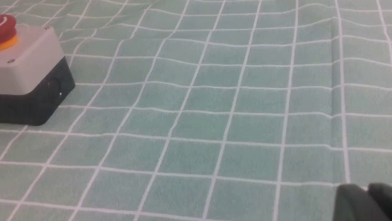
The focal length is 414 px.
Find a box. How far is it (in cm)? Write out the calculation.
Pixel: (28, 70)
Edges: (32, 26), (32, 124)
Apparent span = 124 − 26 = 98 px
Real span ≈ 9.2 cm
Distance = focal length × real span ÷ apparent span = 414 × 9.2 ÷ 98 = 38.9 cm
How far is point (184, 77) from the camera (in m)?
0.418
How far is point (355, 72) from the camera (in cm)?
38.7
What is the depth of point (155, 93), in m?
0.402
